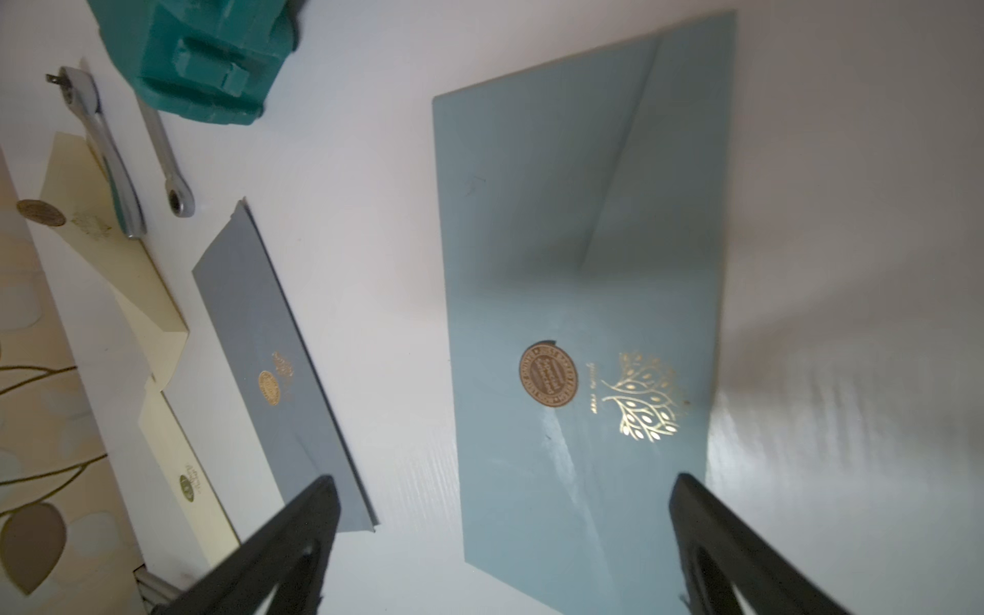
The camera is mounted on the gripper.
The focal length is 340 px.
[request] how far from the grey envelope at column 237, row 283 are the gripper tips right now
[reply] Around 25.9 centimeters
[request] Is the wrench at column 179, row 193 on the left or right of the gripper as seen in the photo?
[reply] Left
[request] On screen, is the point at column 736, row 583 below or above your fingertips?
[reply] Below
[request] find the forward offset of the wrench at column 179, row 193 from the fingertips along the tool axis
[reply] Around 20.1 centimeters
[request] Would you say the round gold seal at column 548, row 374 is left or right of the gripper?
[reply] Right
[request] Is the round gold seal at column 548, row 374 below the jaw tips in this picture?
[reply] No
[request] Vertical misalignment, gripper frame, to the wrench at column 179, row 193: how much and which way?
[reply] Up 4.0 centimeters
